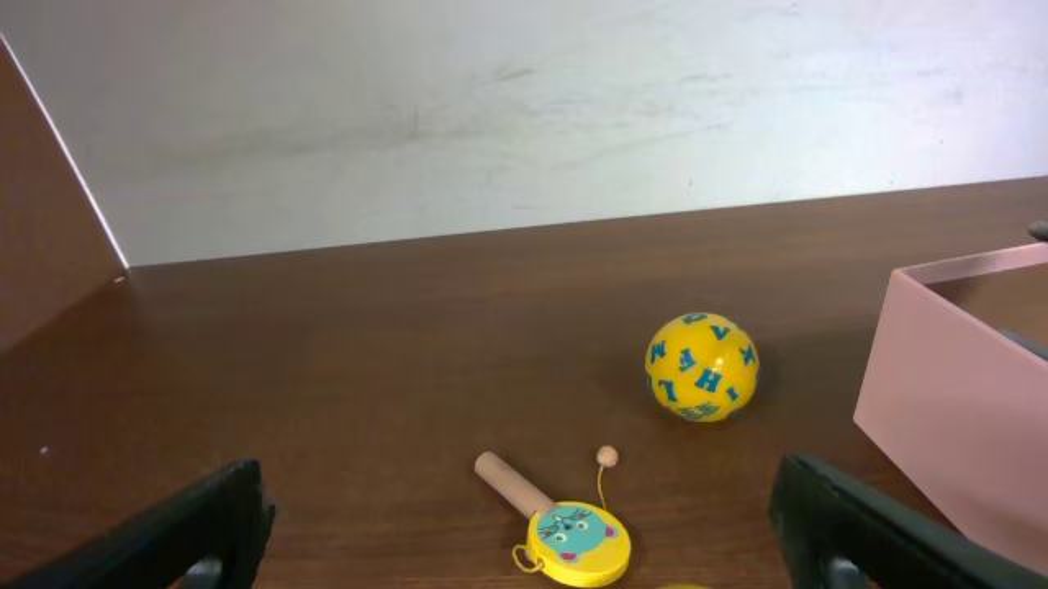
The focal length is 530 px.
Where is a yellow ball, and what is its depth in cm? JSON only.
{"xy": [700, 360], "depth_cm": 31.4}
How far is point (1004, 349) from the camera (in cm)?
21.7
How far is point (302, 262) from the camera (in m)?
0.633
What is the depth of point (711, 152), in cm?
59.9
